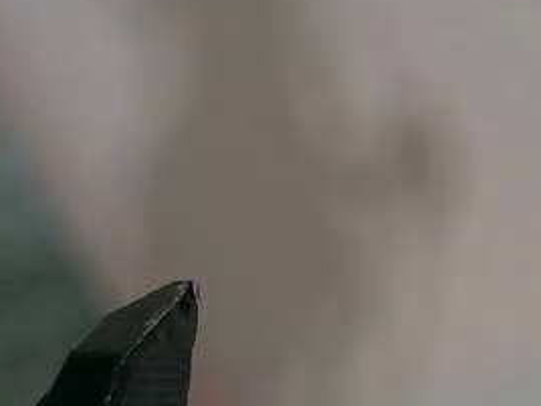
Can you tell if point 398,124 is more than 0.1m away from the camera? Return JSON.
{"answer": true}

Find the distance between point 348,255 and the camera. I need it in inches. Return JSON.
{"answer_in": 9.2}

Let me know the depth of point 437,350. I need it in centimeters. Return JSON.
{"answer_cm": 21.5}

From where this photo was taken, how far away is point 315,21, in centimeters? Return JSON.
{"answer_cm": 26.7}

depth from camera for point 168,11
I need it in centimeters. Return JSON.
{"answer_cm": 28.3}

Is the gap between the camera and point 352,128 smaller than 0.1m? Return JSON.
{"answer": false}

